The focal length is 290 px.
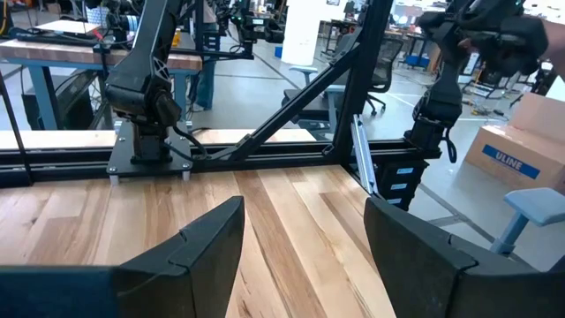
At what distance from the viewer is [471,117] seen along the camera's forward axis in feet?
13.438

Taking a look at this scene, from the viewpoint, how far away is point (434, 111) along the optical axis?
63.9 cm

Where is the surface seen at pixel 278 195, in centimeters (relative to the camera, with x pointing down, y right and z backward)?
(5.7, -1.0, -47.4)

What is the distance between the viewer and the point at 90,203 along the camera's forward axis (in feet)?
1.295

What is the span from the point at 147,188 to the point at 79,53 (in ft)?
3.642

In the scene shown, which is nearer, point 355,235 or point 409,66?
point 355,235

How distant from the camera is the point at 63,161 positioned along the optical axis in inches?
17.92

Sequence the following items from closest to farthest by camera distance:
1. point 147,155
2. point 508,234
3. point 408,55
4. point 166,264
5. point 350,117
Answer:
point 166,264 < point 147,155 < point 350,117 < point 508,234 < point 408,55

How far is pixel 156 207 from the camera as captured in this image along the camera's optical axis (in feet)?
1.340

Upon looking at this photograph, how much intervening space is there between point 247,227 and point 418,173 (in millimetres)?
465

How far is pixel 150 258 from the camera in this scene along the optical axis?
61 millimetres

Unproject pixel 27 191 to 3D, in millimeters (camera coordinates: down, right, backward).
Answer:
(42, -362, -399)

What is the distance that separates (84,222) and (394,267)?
1.327 ft

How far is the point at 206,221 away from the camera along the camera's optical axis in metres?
0.081

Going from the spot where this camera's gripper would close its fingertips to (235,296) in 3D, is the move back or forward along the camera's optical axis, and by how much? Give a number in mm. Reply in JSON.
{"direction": "forward", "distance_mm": 192}

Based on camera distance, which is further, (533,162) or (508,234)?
(533,162)

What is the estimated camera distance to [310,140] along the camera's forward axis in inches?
24.71

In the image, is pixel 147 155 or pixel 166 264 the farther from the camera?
pixel 147 155

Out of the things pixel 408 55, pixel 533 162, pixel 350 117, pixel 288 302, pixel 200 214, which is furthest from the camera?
pixel 408 55

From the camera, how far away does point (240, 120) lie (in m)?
2.714

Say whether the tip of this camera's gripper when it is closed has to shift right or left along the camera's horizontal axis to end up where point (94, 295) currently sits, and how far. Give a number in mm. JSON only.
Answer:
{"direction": "left", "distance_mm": 33}

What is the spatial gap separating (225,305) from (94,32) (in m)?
1.697

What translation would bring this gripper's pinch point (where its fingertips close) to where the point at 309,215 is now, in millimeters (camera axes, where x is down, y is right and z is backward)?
(64, 28, -328)

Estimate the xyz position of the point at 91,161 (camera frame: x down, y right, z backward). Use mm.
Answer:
(0, -320, -470)

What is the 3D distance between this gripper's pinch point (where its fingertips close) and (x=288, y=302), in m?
0.234

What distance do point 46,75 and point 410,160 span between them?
148.3 centimetres

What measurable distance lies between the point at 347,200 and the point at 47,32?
153.5 cm
